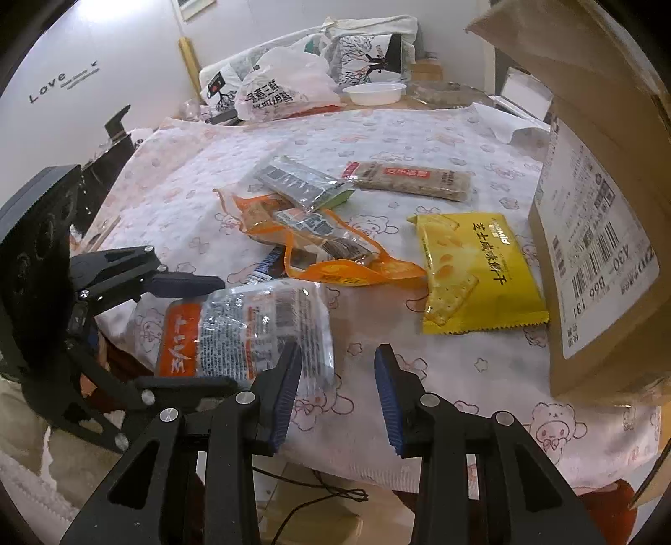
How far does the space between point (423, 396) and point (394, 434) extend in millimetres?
16

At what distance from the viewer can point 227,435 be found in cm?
5.9

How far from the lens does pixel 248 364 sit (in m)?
0.130

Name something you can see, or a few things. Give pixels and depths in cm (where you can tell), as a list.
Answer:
- white plastic bag [285, 92]: 40.0 cm
- yellow cracker bag [474, 269]: 13.2 cm
- brown bar [410, 180]: 21.0 cm
- white bowl [375, 92]: 41.0 cm
- orange packet [330, 259]
- dark clear-wrapped bar [266, 266]

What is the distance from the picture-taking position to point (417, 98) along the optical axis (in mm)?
417

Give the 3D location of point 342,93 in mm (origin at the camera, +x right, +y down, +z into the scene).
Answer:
(17, -429, 460)

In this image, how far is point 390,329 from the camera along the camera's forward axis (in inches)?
5.47

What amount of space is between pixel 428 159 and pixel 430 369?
236 millimetres

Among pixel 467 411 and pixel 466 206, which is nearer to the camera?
pixel 467 411

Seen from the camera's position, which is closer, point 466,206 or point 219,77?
point 466,206

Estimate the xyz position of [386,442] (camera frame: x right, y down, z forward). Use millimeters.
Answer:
(25, 73, 104)

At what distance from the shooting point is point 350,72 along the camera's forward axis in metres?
1.131

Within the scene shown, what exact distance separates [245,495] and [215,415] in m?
0.031

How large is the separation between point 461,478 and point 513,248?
142 millimetres

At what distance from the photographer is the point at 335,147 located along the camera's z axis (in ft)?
1.016

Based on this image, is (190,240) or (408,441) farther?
(190,240)

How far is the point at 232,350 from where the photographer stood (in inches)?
5.33

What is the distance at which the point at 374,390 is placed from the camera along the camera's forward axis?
120 millimetres
